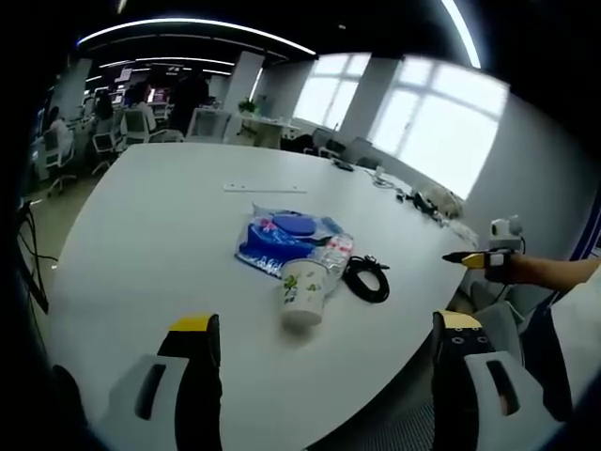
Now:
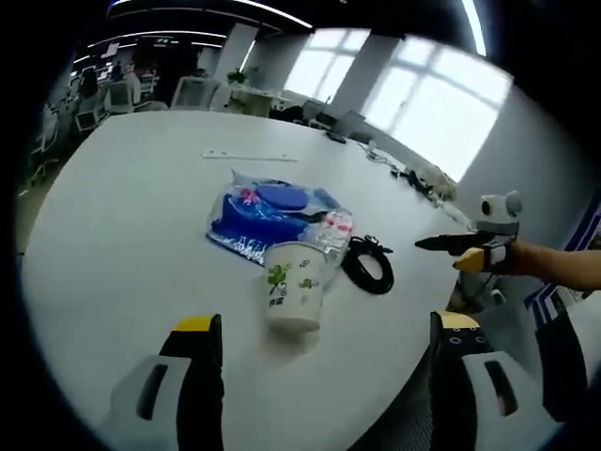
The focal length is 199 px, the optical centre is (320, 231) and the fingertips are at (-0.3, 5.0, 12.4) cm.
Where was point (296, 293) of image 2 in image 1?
[304, 294]
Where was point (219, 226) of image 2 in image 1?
[245, 248]
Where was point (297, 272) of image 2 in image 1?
[305, 280]
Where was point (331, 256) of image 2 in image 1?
[334, 271]
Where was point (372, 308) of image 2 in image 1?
[369, 314]
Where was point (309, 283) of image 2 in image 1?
[313, 287]
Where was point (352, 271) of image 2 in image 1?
[352, 283]
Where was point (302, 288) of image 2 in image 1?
[309, 291]
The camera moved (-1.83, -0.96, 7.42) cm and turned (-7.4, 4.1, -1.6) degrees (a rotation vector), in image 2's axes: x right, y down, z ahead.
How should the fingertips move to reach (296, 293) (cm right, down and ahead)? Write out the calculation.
Same point in image 1: (304, 294)
Lens distortion: small
Corrected for the turn = (304, 294) rotated by (7.4, -4.1, 1.6) degrees = (289, 266)
Disparity in y = 266 - 293 = -27 px
Pixels from centre = 266 - 231 = 35 px
Depth = (focal length * move down - pixels from centre * move ahead) / disparity = (199 * (-0.96) - 35 * 7.42) / (-27) = (-191.04 - 259.7) / (-27) = -450.74 / (-27) = 16.7 cm
Right of the camera = (x - centre x) * depth / focal length = (296 - 320) * 16.7 / 199 = -2.0 cm
Down from the camera = (y - centre y) * depth / focal length = (293 - 231) * 16.7 / 199 = 5.2 cm
From the fingertips = (right, down, depth) - fingertips = (-2.0, 5.2, 16.7) - (-0.3, 5.0, 12.4) = (-1.7, 0.2, 4.3) cm
Between the fingers? no
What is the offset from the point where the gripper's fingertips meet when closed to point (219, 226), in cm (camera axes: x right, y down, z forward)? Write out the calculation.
Same point in image 1: (245, 248)
Lens distortion: small
Corrected for the turn = (245, 248) rotated by (7.4, -4.1, 1.6) degrees = (228, 220)
Disparity in x = 228 - 219 = 9 px, too small to triangulate
Depth: about 25.1 cm
Right of the camera: about -14.0 cm
Down from the camera: about -0.7 cm
From the fingertips = (right, down, depth) - fingertips = (-14.0, -0.7, 25.1) - (-0.3, 5.0, 12.4) = (-13.7, -5.7, 12.7) cm
Between the fingers? no
